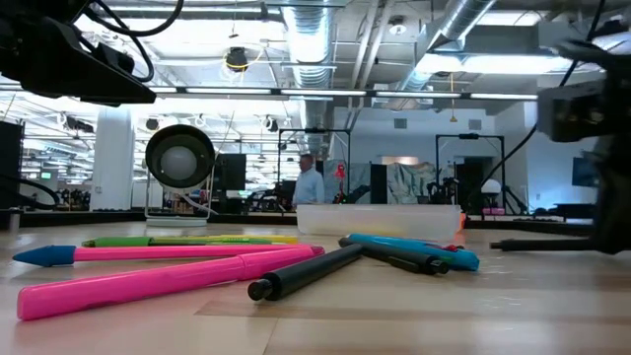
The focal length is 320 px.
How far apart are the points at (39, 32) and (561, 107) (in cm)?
38.1
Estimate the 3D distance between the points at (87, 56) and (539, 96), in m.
0.361
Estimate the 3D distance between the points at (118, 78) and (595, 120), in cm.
35.0
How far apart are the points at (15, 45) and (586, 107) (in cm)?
40.2
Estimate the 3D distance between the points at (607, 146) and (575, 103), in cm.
8.4
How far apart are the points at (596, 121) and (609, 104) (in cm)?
2.7
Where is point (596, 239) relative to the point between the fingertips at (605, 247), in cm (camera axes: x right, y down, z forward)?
-0.5, -0.6, 0.3
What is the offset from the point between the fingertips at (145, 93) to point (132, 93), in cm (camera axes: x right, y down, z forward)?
-0.3, 0.4, -1.4
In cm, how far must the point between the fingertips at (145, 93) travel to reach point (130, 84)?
1.7
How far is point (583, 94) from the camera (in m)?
0.219
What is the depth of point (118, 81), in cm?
27.2
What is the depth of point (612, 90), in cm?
19.1
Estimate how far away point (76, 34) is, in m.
0.311
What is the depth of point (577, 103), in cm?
20.8
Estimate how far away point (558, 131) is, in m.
0.227
